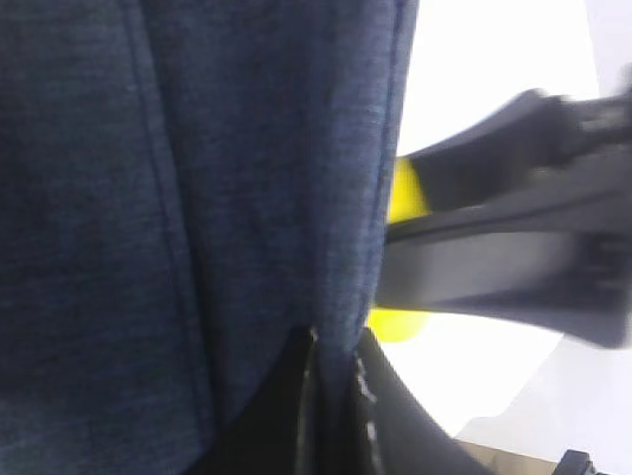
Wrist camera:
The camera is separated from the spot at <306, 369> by 97 mm.
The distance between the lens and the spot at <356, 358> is 102 mm.
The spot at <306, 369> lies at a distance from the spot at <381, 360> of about 13 mm.
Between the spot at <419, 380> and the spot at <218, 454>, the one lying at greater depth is the spot at <419, 380>.
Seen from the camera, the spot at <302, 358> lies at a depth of 101 mm.
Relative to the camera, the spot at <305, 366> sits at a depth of 98 mm.
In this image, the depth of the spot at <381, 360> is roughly 101 mm.
